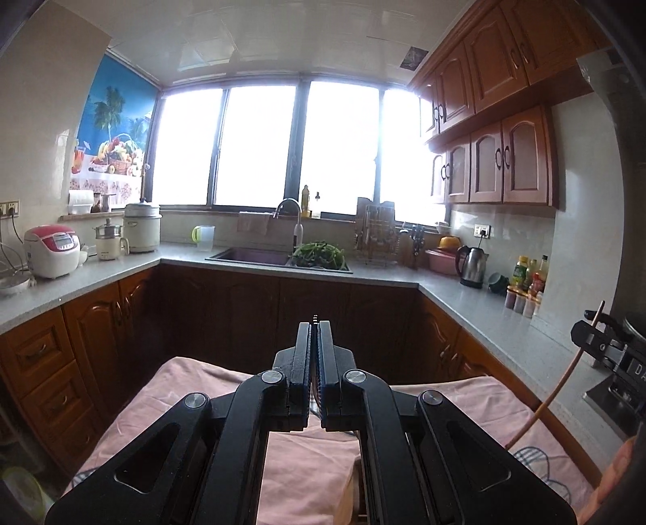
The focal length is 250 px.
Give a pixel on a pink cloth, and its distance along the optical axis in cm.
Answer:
(307, 456), 29.1 cm

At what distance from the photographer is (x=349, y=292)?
1220 mm

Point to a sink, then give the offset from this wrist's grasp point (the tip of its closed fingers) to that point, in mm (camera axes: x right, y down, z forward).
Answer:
[250,255], offset (-379, -98, 1418)

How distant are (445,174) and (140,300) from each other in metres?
1.955

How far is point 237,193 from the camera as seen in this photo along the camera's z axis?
1893 mm

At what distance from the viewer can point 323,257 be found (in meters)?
1.417

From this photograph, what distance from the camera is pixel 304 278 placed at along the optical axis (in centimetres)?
121.3

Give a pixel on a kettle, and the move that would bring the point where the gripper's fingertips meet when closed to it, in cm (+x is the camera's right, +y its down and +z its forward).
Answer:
(472, 267), offset (91.4, -2.3, 106.2)

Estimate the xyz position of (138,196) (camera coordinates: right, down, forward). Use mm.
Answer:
(-1516, -605, 1749)

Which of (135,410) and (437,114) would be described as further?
(437,114)

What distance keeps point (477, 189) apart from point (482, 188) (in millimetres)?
46

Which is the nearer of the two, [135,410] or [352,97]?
[135,410]

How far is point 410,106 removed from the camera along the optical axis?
1.690 m

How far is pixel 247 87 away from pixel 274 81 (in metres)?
0.243

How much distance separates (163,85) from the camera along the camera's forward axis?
62.70 inches

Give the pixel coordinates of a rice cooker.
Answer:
[53, 250]

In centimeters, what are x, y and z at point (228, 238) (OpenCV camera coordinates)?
(-59.9, -19.0, 173.8)

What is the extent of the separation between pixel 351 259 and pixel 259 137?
1.220 meters

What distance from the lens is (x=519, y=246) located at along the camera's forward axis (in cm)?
99.7

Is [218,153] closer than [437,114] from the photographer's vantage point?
No

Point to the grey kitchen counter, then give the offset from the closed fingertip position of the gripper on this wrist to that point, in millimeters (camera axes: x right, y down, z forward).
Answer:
[464, 299], offset (699, 121, 839)

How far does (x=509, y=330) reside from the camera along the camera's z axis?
63.0cm
